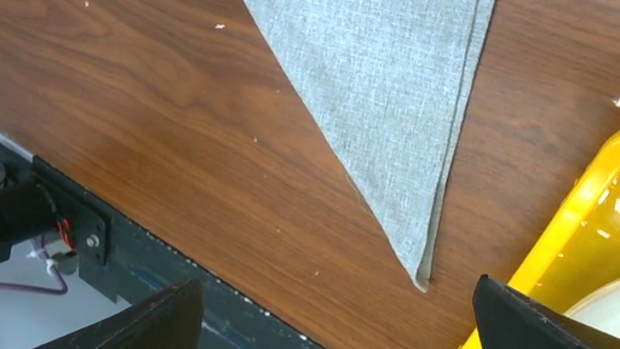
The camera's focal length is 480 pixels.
### tcp to the cloth located at (373, 17) along the approach axis, how far
I need it in metres.
~0.213 metres

### Lateral offset, tool tip to the cloth located at (373, 17), in metres?
right 0.021 metres

